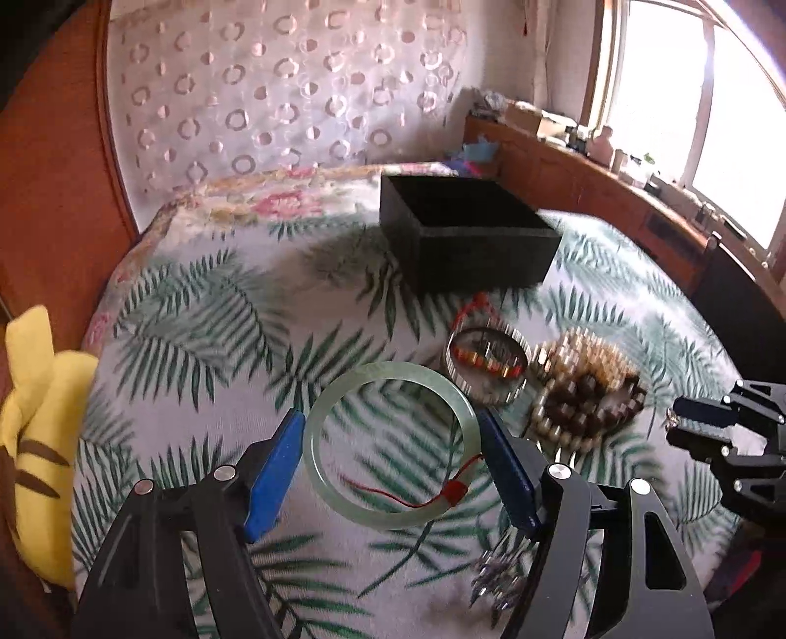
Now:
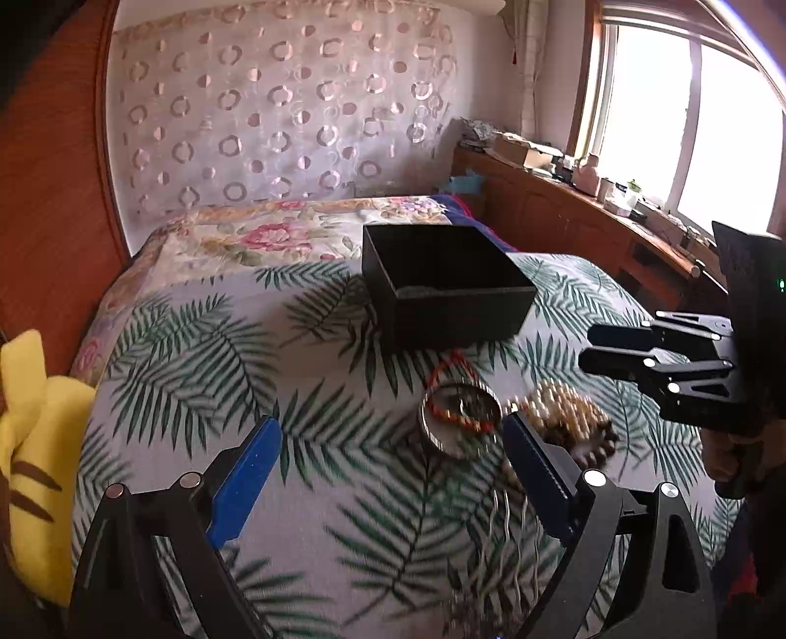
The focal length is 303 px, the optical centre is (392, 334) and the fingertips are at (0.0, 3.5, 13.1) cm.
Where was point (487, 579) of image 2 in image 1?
[519, 540]
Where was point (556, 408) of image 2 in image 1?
[585, 356]
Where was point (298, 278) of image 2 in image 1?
[312, 230]
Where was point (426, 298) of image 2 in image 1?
[451, 236]
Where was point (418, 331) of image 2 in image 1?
[442, 271]
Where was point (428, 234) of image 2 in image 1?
[449, 184]
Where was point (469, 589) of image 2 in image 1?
[500, 550]
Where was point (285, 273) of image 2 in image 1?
[298, 226]
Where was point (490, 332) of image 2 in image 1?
[515, 275]
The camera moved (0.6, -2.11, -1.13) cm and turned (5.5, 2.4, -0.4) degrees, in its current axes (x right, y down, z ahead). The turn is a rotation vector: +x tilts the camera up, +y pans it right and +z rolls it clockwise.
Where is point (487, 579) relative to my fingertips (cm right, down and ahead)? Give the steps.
Same point in image 1: (519, 540)
Lens distortion: too large to triangulate
Depth: about 12.0 cm
Right of the camera: about 5.2 cm
Down from the camera: about 13.5 cm
Offset = (right, down, depth) - fingertips = (5.2, 13.5, 12.0) - (0.0, 3.5, 13.1) = (5.2, 10.0, -1.1) cm
Between the fingers? no
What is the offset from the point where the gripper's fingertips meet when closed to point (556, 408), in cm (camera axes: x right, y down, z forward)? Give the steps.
Same point in image 1: (585, 356)
Lens distortion: too large to triangulate
Depth: about 19.2 cm
Right of the camera: about 11.9 cm
Down from the camera: about 5.4 cm
Offset = (right, down, depth) - fingertips = (11.9, 5.4, 19.2) - (0.0, 3.5, 13.1) = (11.9, 1.9, 6.1) cm
Between the fingers? no
